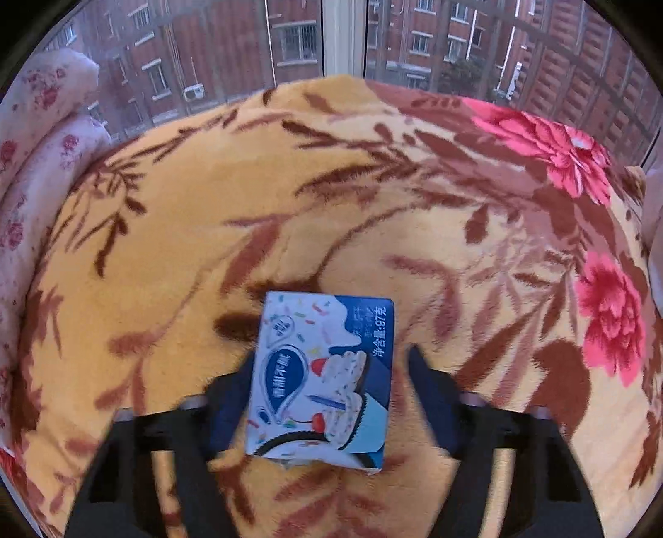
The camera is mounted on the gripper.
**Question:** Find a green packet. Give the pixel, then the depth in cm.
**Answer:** No green packet in view, so I can't say.

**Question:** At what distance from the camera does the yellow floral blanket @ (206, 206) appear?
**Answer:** Its depth is about 19.2 centimeters.

